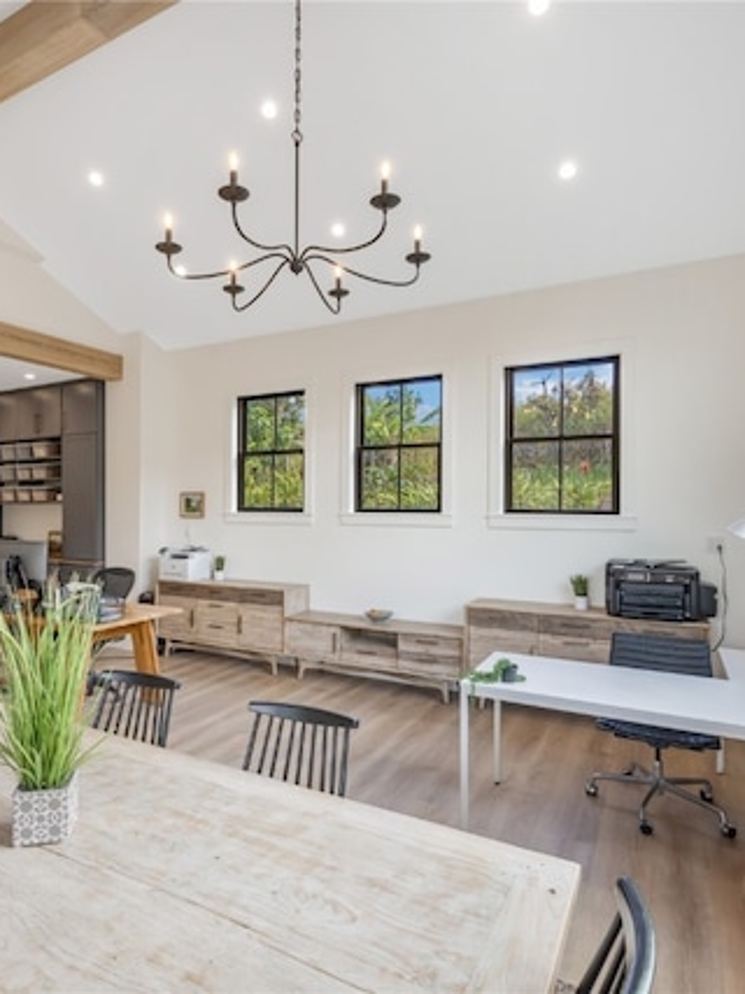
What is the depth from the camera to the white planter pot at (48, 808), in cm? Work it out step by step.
Edges: (76, 779), (13, 845)
Physical span across the line of sight: about 20.8 cm
Apparent span = sqrt((76 - 13)^2 + (845 - 779)^2) = 91 px
Focal length: about 590 px
Distance from the camera = focal length * physical span / apparent span = 590 * 20.8 / 91 = 134.9 cm
